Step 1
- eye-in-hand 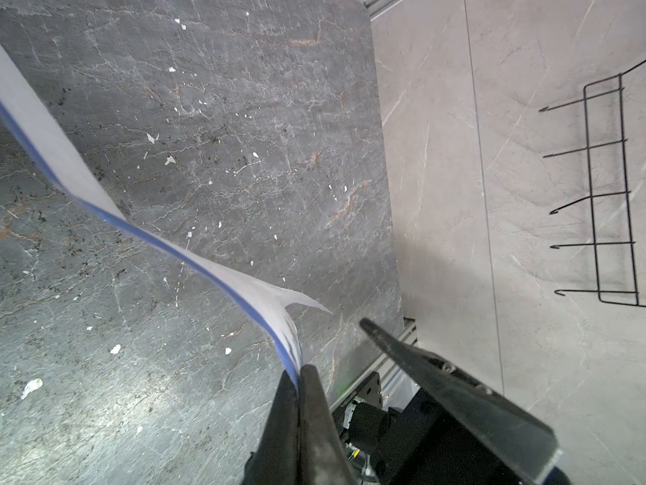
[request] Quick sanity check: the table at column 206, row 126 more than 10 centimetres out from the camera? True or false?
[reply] True.
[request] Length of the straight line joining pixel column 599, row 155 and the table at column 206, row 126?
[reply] 61.9 centimetres.
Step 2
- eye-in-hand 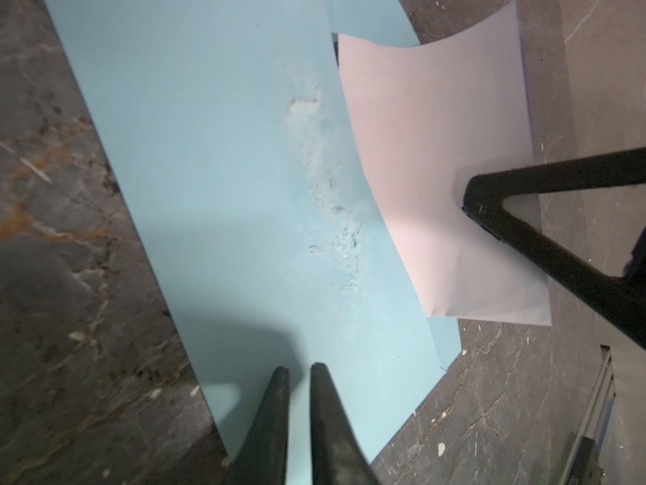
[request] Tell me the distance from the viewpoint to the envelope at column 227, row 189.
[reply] 8.8 centimetres.
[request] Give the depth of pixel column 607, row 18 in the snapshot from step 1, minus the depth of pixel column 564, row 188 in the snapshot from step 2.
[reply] 34.4 centimetres.
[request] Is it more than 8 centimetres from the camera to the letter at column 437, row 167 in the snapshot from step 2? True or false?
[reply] True.
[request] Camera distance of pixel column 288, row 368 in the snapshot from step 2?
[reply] 10.3 centimetres.
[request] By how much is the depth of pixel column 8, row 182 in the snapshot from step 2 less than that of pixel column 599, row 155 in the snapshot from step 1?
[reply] 42.7 centimetres.
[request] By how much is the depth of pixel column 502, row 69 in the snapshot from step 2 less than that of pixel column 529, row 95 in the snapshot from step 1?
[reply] 40.6 centimetres.
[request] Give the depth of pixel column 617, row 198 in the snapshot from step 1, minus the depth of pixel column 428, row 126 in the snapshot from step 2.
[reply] 35.1 centimetres.
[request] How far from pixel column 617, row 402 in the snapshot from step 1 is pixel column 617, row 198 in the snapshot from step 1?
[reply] 33.0 centimetres.
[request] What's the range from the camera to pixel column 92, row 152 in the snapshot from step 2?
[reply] 6.6 centimetres.
